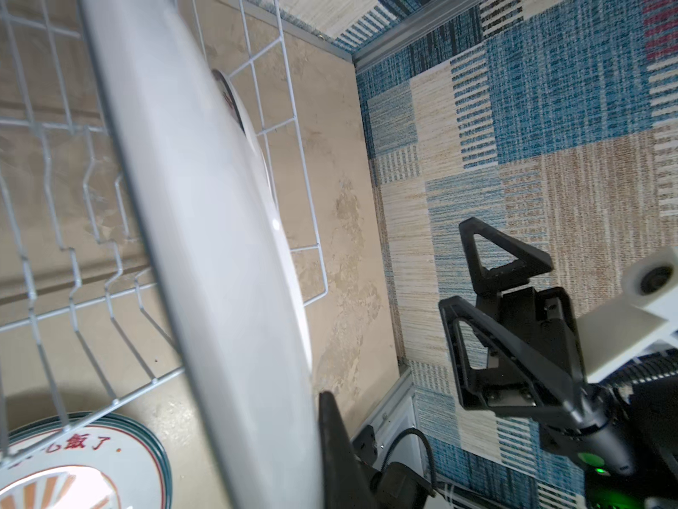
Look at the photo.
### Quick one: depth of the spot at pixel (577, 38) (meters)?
Somewhere near 0.480 meters.

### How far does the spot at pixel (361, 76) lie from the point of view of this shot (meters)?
That's 0.698 meters.

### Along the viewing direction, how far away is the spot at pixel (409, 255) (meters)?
0.721 meters from the camera.

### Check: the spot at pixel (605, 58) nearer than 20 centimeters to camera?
No.

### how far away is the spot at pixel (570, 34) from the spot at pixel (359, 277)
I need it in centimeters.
It comes to 51.2 centimeters.

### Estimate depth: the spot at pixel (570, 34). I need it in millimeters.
Roughly 484 millimeters from the viewpoint.

